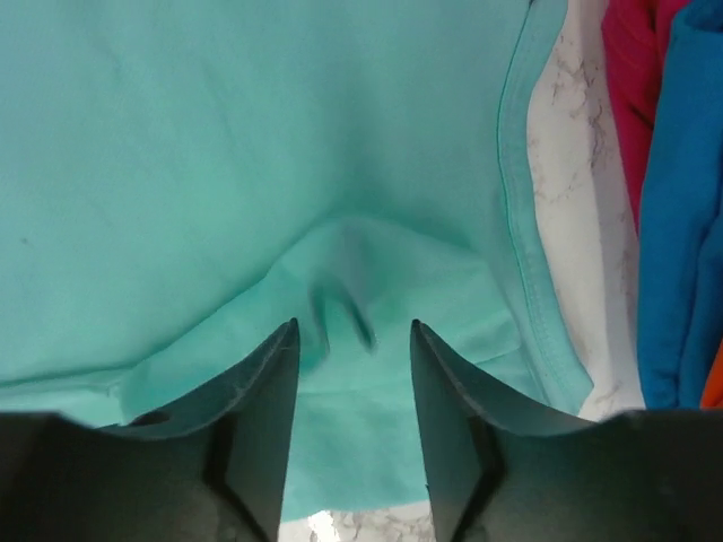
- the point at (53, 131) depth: 0.174 metres.
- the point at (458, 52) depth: 0.172 metres.
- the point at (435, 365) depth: 0.103 metres.
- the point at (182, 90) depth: 0.172 metres.
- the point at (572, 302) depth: 0.209 metres.
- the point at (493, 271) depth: 0.202 metres.
